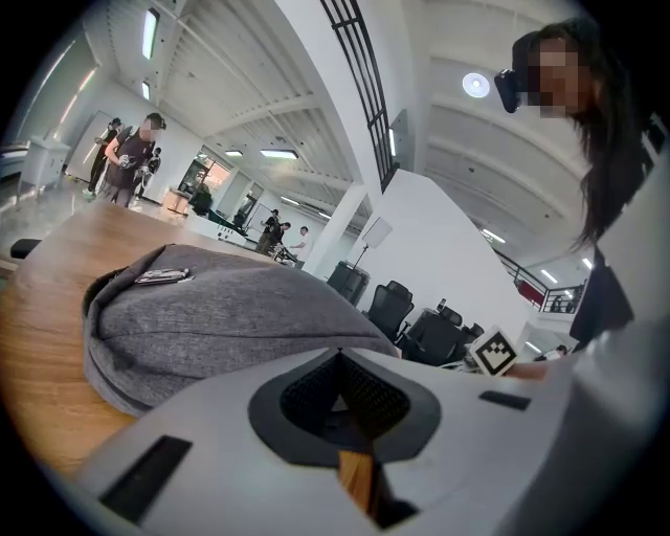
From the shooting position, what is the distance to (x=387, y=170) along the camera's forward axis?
10.702ft

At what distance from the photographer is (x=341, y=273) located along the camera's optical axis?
2.442 metres

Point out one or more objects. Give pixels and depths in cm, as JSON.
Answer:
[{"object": "backpack", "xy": [208, 325], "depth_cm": 10.7}]

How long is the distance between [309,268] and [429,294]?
2.126 metres

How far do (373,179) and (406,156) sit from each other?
187.4cm

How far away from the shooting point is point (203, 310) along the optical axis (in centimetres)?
11.3

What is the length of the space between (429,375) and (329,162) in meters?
3.335

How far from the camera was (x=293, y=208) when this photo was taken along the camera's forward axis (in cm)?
487.5

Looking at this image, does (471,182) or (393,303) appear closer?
(393,303)

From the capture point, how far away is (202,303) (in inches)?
4.61

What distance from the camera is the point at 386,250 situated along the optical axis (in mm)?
2913

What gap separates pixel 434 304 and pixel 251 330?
2991mm

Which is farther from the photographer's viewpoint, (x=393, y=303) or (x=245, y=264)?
(x=393, y=303)

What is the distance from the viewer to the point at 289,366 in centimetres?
7.8

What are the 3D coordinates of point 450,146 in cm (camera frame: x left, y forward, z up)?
(-297.7, 301.8, 328.5)

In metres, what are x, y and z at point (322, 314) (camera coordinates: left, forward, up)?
(0.019, 0.197, -0.058)

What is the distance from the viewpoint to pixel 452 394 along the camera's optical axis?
1.81 inches

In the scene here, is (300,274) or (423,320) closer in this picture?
(300,274)
